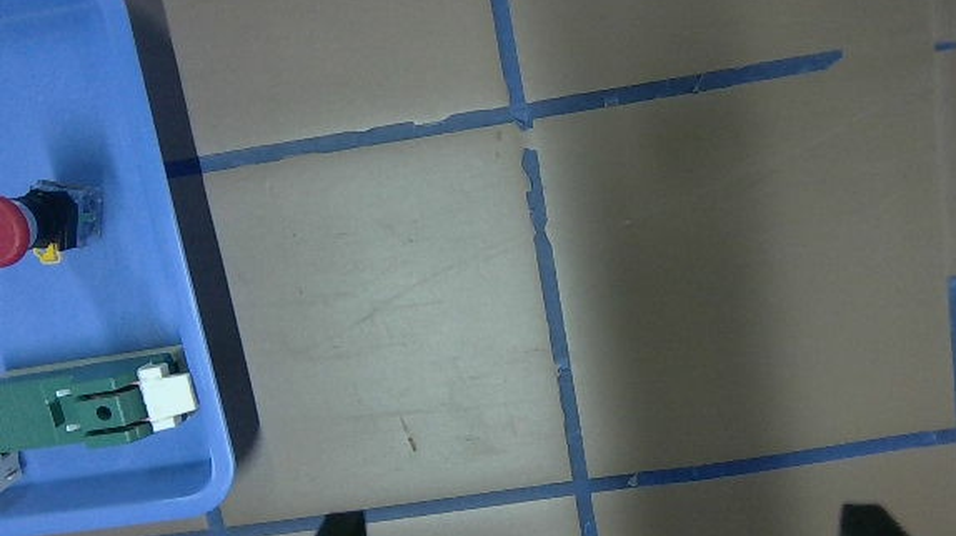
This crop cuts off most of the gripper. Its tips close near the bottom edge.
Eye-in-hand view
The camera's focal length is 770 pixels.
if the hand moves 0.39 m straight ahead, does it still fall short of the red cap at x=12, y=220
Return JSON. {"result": false}
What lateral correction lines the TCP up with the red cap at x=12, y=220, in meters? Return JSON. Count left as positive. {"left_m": 0.28}
